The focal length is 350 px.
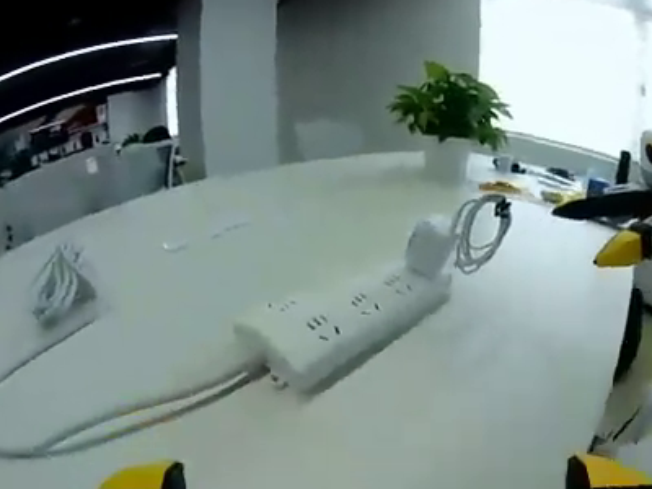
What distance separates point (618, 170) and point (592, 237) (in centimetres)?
125.8

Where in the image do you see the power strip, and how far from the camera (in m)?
(344, 326), 0.257 m

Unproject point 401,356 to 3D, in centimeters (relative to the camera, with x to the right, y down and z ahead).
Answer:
(5.8, 8.6, 25.2)

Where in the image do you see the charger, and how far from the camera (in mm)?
(431, 246), 310 mm

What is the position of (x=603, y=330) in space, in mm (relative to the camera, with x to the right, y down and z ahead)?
(285, 77, 263)

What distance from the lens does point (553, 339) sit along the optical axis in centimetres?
25.8

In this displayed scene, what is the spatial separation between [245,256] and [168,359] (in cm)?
20.4

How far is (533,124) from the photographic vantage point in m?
2.069

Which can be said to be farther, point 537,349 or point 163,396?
point 537,349

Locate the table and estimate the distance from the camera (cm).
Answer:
(369, 468), 16.0 cm

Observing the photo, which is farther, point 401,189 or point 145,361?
point 401,189

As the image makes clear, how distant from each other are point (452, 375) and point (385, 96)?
9.659 ft

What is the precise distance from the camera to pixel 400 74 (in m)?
2.627

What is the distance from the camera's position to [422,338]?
0.272 metres

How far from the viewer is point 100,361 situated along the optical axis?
0.816ft

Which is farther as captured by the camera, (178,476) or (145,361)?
(145,361)

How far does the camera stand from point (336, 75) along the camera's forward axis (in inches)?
120.59

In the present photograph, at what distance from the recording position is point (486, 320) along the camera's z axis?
0.292 metres

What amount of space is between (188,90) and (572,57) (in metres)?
3.129

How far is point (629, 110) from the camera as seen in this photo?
59.14 inches
